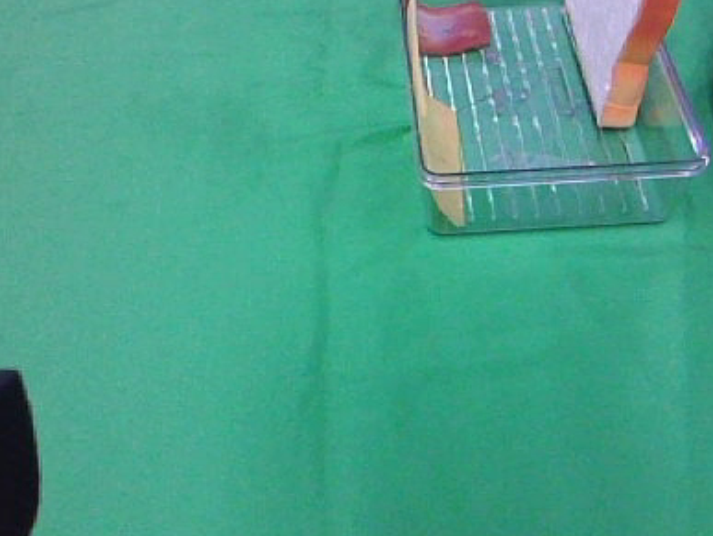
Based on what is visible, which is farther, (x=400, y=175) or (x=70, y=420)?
(x=400, y=175)

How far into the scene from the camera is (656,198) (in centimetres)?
44.4

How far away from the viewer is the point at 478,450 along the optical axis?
1.248 ft

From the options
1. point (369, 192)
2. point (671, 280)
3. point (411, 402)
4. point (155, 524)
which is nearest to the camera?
point (155, 524)

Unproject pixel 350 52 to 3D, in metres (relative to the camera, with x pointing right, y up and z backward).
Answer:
(-0.003, 0.126, -0.523)

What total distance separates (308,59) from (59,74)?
0.461ft

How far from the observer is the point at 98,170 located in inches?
18.71

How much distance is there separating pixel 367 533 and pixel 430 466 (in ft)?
0.12

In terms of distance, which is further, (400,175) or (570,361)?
(400,175)

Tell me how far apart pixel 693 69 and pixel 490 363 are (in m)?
0.23

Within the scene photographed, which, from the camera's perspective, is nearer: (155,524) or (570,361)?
(155,524)

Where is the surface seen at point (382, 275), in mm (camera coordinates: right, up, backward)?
(12, -3, -432)

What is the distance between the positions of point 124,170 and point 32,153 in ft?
0.17

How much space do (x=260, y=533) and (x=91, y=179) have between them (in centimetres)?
20.7

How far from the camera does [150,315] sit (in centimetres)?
42.3

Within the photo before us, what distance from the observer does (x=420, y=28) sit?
516 mm

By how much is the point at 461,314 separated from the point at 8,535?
314 mm

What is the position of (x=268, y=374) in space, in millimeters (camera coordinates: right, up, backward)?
(-38, -46, -404)

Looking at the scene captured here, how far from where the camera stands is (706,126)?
0.48 meters

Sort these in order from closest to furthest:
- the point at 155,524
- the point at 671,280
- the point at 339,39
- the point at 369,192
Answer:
1. the point at 155,524
2. the point at 671,280
3. the point at 369,192
4. the point at 339,39

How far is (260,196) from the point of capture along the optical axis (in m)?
0.46

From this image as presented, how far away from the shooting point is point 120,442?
388mm

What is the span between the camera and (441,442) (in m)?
0.38
